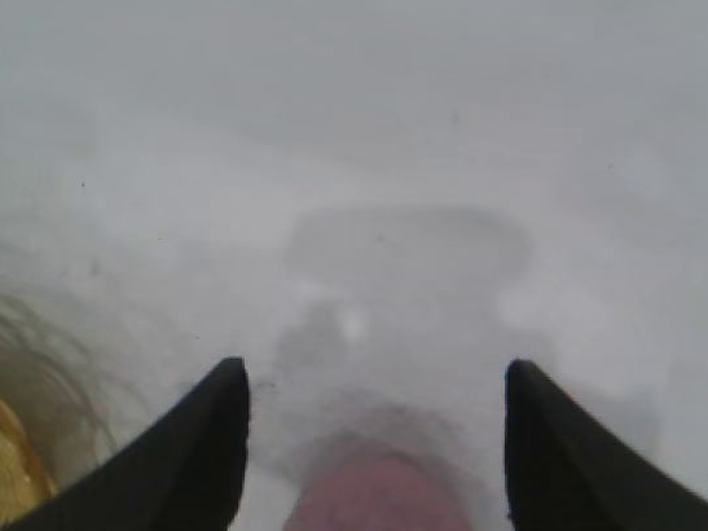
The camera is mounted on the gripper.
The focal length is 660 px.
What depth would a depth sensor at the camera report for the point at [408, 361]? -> 22.7 cm.
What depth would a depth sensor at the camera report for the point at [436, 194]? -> 22.9 cm.
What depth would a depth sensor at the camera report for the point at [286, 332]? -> 23.2 cm.
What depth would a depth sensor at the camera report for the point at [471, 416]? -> 22.3 cm.
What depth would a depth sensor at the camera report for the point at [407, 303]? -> 22.8 cm.
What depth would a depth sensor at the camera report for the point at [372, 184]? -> 23.1 cm.
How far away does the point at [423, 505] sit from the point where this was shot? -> 21.7 cm.
